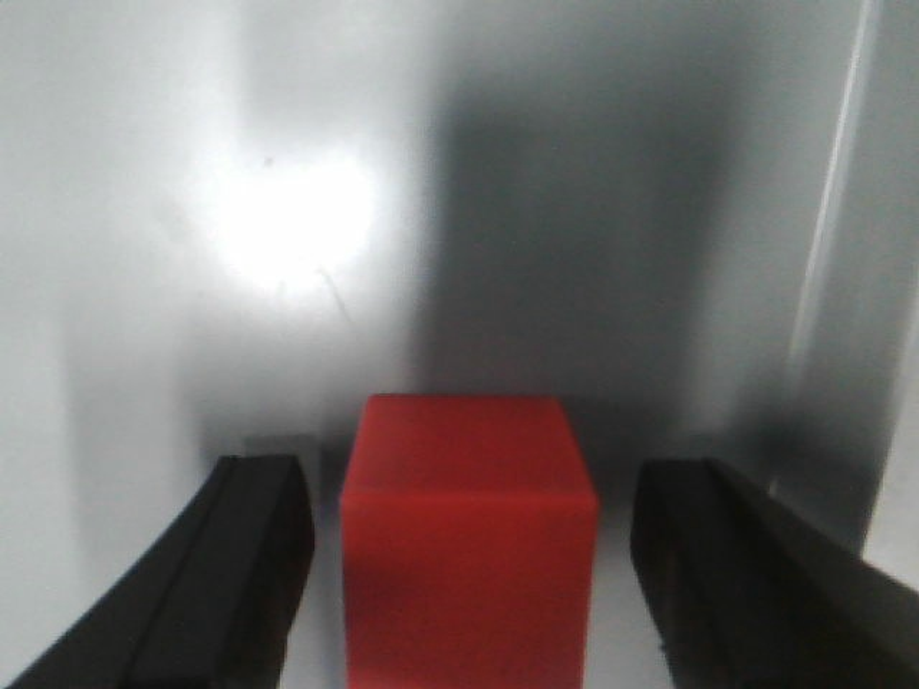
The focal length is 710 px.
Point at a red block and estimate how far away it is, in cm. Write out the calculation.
Location: (470, 501)
Endpoints: (343, 542), (593, 542)
Size in pixels = 593 - 343 = 250 px
Actual size: about 3.5 cm
Depth = focal length * actual size / size in pixels = 710 * 3.5 / 250 = 9.9 cm
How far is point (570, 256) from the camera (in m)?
0.123
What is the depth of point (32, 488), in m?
0.140
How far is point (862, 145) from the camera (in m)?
0.117
